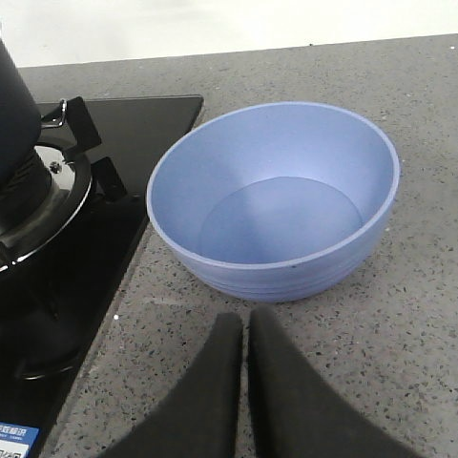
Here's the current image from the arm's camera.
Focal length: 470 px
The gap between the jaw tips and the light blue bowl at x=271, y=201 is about 0.23 meters.
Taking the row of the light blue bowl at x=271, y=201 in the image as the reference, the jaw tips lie below it.
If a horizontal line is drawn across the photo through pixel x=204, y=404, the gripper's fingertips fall above it.
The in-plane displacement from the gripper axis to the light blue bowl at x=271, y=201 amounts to 0.02 meters to the right and 0.04 meters down.
